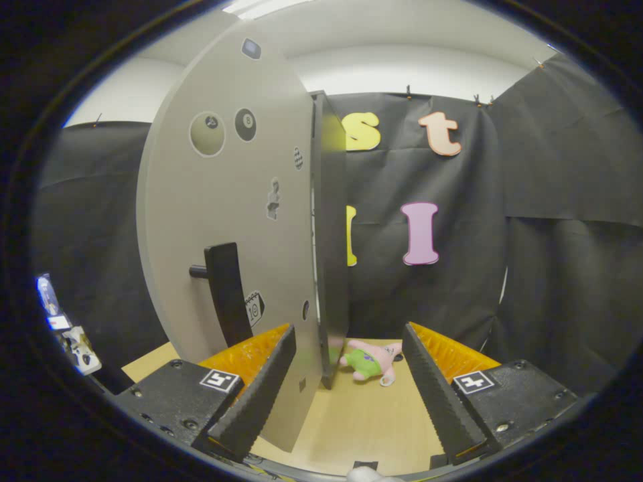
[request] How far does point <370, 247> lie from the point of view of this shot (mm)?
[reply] 940 mm
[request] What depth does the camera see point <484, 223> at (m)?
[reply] 0.785 m
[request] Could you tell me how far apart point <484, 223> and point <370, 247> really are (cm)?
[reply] 54.9 cm
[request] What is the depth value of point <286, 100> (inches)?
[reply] 12.1 in
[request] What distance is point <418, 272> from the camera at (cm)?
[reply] 89.6 cm
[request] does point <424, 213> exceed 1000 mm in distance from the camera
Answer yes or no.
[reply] No
